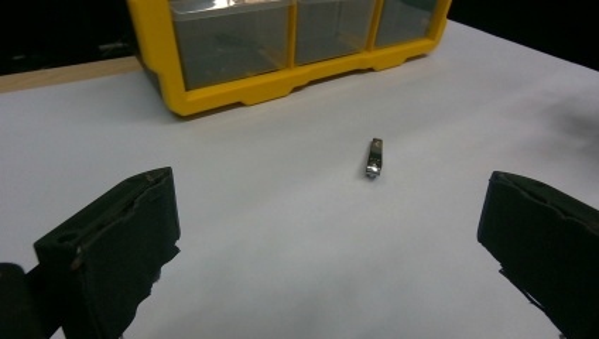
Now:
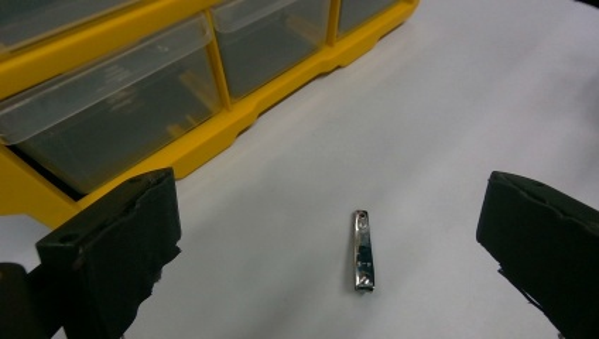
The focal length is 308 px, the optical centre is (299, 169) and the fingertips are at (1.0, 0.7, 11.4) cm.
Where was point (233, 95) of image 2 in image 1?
[296, 60]
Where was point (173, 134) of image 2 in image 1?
[250, 71]
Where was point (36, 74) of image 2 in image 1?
out of view
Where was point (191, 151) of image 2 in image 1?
[261, 84]
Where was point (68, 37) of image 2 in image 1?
out of view
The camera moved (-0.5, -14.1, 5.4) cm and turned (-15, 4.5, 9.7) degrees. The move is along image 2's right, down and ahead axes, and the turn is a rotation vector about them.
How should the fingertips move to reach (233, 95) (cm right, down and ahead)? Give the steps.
In image 1: (296, 60)
Lens distortion: small
Without the rotation = (296, 60) rotated by (15, -4.5, -9.7) degrees = (241, -39)
Parallax in y = -39 - 95 = -134 px
Pixels from centre = -39 - 169 = -208 px
Depth = (focal length · move down - pixels from centre · move ahead) / parallax = (308 · (-14.1) - (-208) · 5.4) / (-134) = (-4342.8 - (-1123.2)) / (-134) = -3219.6 / (-134) = 24.0 cm
Right of the camera = (x - centre x) · depth / focal length = (233 - 299) · 24.0 / 308 = -5.1 cm
Down from the camera = (y - centre y) · depth / focal length = (95 - 169) · 24.0 / 308 = -5.8 cm
From the fingertips = (right, down, depth) - fingertips = (-5.1, -5.8, 24.0) - (1.0, 0.7, 11.4) = (-6.1, -6.5, 12.6) cm
Would the fingertips close on that exact spot? no
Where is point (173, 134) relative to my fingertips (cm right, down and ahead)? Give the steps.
In image 1: (250, 71)
Lens distortion: small
Without the rotation = (250, 71) rotated by (15, -4.5, -9.7) degrees = (191, -17)
Parallax in y = -17 - 134 = -151 px
Pixels from centre = -17 - 169 = -186 px
Depth = (focal length · move down - pixels from centre · move ahead) / parallax = (308 · (-14.1) - (-186) · 5.4) / (-151) = (-4342.8 - (-1004.4)) / (-151) = -3338.4 / (-151) = 22.1 cm
Right of the camera = (x - centre x) · depth / focal length = (173 - 299) · 22.1 / 308 = -9.0 cm
Down from the camera = (y - centre y) · depth / focal length = (134 - 169) · 22.1 / 308 = -2.5 cm
From the fingertips = (right, down, depth) - fingertips = (-9.0, -2.5, 22.1) - (1.0, 0.7, 11.4) = (-10.0, -3.2, 10.7) cm
Would the fingertips close on that exact spot? no
